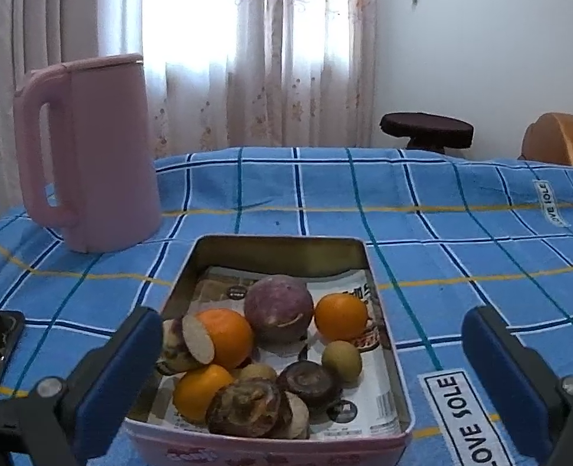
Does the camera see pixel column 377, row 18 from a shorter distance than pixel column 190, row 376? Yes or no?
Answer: No
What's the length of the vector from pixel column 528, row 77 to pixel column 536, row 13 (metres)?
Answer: 0.48 metres
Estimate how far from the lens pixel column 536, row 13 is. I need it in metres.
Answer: 1.66 metres
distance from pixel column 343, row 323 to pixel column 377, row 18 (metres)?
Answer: 2.67 metres
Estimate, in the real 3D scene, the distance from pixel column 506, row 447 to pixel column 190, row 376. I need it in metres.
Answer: 0.20 metres
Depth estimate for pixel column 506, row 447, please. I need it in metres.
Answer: 0.16 metres
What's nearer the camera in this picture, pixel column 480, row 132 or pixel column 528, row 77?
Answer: Pixel column 528, row 77
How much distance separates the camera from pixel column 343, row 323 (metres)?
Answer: 0.25 metres
